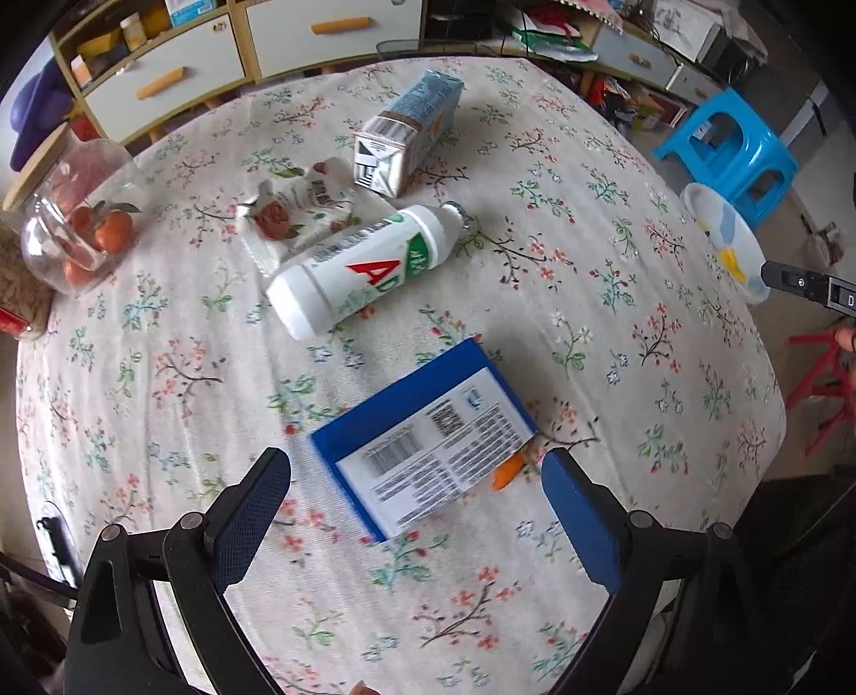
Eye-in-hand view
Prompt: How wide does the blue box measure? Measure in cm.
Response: 5.7 centimetres.

